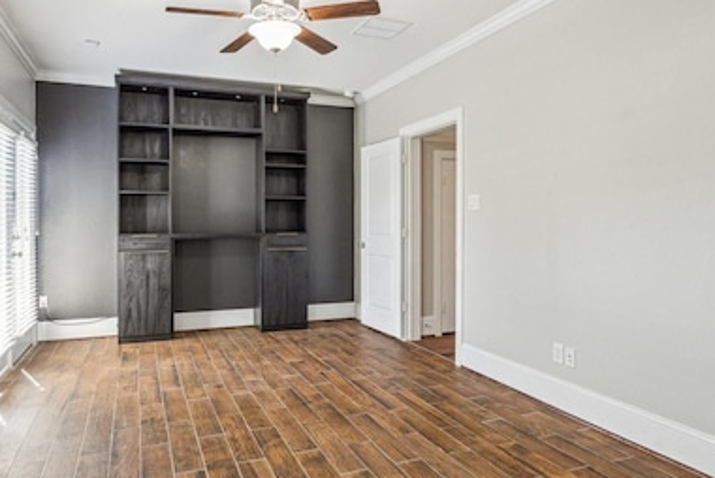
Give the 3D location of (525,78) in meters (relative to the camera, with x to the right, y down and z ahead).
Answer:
(1.17, -1.15, 3.59)

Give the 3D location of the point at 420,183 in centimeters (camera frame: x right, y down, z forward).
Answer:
(63, -59, 521)

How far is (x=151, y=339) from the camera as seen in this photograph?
493 centimetres

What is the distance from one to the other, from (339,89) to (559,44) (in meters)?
2.97

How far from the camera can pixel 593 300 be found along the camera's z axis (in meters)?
3.15

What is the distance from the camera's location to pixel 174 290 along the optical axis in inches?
211

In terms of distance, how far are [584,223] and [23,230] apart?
4.48m

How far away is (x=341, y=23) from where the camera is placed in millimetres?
3781

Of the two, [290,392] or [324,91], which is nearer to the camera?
[290,392]

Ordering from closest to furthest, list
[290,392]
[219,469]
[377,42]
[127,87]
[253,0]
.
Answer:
[219,469]
[253,0]
[290,392]
[377,42]
[127,87]

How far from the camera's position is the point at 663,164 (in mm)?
2742

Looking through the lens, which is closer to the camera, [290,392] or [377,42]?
[290,392]

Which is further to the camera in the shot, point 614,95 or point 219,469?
point 614,95

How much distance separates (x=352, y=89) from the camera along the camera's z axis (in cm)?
580

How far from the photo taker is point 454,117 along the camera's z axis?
14.2 feet

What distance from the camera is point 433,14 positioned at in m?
3.67

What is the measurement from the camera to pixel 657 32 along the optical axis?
2746mm

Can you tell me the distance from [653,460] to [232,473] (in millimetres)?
2161

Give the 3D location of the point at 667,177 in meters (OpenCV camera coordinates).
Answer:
(1.59, -0.32, 2.72)

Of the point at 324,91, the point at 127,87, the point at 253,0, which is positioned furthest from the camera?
the point at 324,91

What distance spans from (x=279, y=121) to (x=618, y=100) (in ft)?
12.2

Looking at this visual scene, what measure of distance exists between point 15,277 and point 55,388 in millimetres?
1093

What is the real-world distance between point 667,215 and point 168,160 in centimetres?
433
